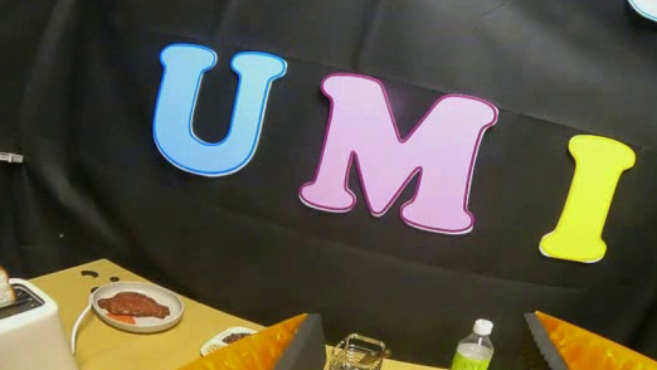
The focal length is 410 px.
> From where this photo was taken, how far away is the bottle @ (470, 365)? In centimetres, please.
approx. 57.1 cm
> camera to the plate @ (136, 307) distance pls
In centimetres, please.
approx. 78.7 cm
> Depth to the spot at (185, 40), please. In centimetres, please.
approx. 88.0 cm
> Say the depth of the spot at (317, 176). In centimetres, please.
approx. 82.9 cm
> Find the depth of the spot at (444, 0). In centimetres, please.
approx. 72.2 cm
